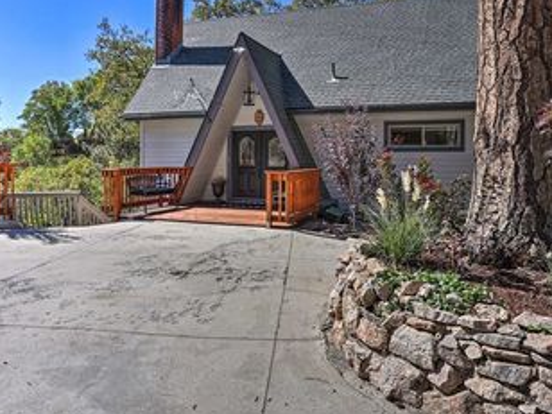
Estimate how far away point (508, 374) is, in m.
2.262
